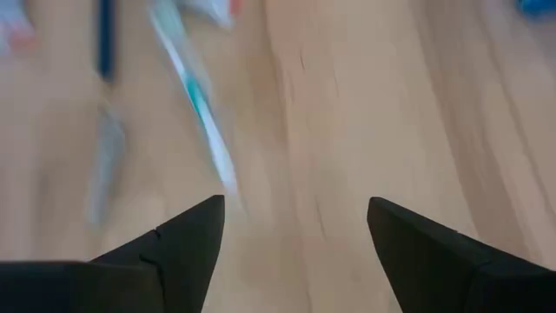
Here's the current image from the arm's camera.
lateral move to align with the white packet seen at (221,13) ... 5.4 cm to the left
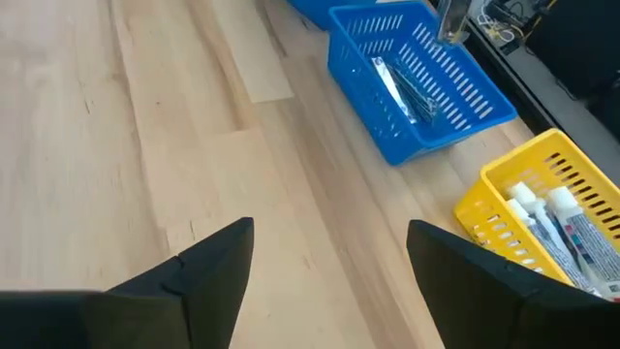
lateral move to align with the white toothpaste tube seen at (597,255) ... 21.5 cm to the right
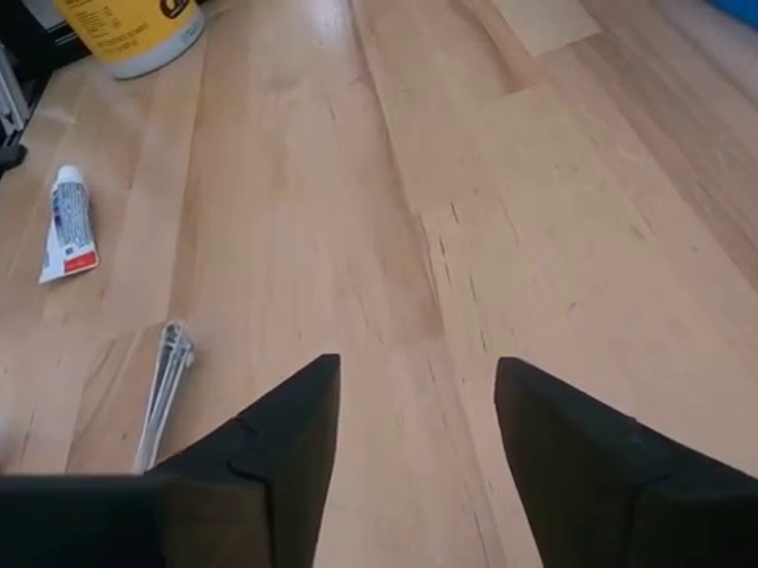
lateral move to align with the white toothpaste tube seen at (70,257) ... 20.6 cm to the left
